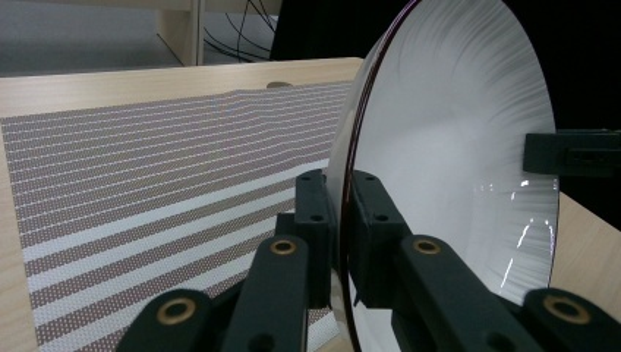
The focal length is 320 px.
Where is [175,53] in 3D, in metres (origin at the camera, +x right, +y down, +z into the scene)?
(-0.793, -0.717, 1.850)

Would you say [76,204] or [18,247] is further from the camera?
[76,204]

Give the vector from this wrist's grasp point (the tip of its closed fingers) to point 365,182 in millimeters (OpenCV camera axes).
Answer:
(7, -6, -17)

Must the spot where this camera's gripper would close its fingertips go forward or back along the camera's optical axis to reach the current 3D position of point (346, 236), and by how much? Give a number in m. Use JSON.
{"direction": "back", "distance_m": 0.027}

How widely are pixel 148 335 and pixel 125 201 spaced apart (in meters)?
0.231

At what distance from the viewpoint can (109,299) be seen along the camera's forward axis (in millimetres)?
194

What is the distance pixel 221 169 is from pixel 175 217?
6.9 centimetres

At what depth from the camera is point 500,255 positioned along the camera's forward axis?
18.1 centimetres

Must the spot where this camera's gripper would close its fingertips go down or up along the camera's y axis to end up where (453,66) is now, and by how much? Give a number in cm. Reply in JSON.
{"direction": "up", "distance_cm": 6.1}

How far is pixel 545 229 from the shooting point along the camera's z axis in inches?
7.12

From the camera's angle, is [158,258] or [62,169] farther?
[62,169]

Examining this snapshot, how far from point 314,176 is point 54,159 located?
260 mm

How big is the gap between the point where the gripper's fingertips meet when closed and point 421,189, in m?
0.067

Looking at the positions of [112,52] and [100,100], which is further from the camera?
[112,52]

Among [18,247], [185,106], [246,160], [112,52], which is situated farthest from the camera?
[112,52]

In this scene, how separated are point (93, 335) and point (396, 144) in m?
0.196

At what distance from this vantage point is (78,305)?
0.187 m

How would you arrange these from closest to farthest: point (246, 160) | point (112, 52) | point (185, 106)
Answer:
point (246, 160), point (185, 106), point (112, 52)

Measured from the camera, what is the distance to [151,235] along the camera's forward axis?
23.2cm

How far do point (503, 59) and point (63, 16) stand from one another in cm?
244.2

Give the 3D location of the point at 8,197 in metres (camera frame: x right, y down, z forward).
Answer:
(-0.217, 0.015, 0.227)

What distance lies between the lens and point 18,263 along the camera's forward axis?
0.196 m

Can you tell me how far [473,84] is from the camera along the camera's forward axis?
0.167 metres

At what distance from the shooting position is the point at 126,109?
0.332 metres

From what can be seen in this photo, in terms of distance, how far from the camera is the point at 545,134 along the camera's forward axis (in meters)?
0.179

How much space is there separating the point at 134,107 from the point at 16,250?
0.592 feet

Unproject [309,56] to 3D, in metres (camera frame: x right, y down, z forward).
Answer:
(-0.004, -0.572, 1.519)
